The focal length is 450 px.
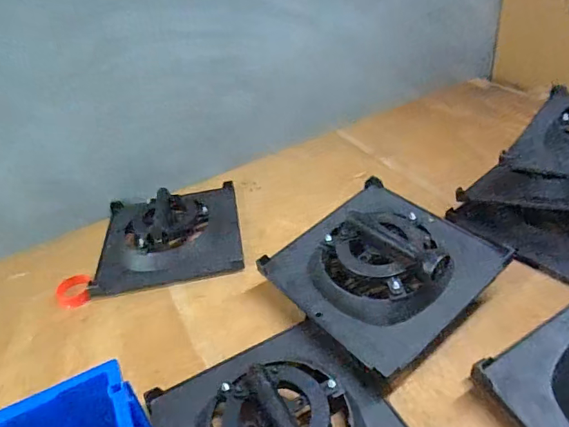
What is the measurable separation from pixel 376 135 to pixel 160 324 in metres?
0.770

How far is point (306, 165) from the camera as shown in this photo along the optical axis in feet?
3.853

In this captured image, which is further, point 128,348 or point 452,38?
point 452,38

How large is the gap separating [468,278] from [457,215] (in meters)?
0.248

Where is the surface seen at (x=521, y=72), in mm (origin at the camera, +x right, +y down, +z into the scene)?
(745, -442, 1395)

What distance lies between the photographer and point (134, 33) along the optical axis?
0.978m

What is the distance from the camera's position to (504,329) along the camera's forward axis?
2.296 ft

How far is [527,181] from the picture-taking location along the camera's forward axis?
2.684 feet

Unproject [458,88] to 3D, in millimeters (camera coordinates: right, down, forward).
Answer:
(550, -396, 1405)

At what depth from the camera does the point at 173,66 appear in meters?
1.053

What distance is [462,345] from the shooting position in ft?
2.256

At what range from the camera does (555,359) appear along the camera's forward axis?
0.568m

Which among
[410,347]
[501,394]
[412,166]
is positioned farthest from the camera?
[412,166]

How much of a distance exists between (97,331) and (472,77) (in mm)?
1332

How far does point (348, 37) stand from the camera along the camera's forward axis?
3.884ft

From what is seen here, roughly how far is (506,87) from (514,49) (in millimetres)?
113

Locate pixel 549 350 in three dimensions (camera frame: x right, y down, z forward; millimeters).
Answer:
(345, 178, 577)

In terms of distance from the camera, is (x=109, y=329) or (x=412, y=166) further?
(x=412, y=166)

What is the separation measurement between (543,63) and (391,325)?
1.114m

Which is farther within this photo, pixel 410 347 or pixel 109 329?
pixel 109 329

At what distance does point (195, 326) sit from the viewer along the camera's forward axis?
2.511 ft

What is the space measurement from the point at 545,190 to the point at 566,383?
0.375 meters

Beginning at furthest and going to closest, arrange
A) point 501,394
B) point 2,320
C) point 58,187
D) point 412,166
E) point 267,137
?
point 267,137 > point 412,166 > point 58,187 > point 2,320 > point 501,394
